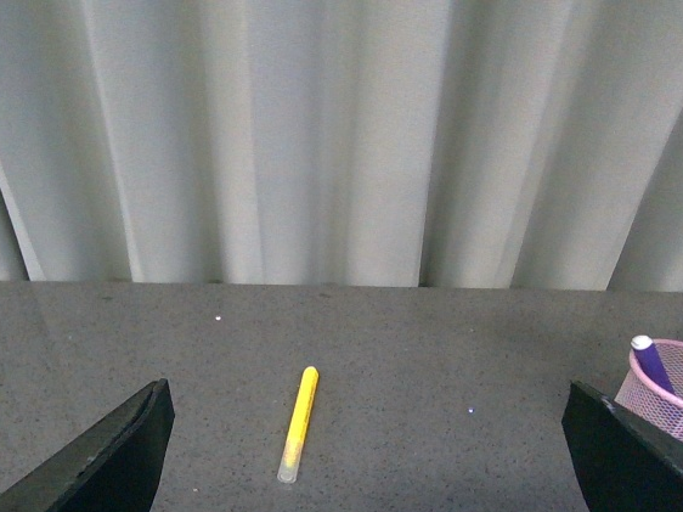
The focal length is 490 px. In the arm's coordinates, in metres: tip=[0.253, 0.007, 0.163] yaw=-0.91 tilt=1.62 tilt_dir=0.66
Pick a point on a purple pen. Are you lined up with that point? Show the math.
Purple pen: pixel (644, 349)
Where the gripper would land if it went straight down: below the picture
Gap right in the picture: about 0.260 m
Gap up in the picture: about 0.249 m
Picture right, in the arm's axes = (cos(yaw), sin(yaw)) = (cos(-0.91), sin(-0.91)) = (0.614, -0.790)
Picture up, in the arm's axes = (-sin(yaw), cos(yaw)) = (0.790, 0.614)
Move = gap right * picture right + gap up * picture up = 0.260 * (0.614, -0.790) + 0.249 * (0.790, 0.614) = (0.356, -0.053) m
New position = tip + move = (0.253, 0.007) + (0.356, -0.053) = (0.609, -0.046) m
Length of the move = sqrt(0.356^2 + (-0.053)^2) = 0.360 m
Lined up (within 0.02 m)? 0.360 >= 0.02, so no
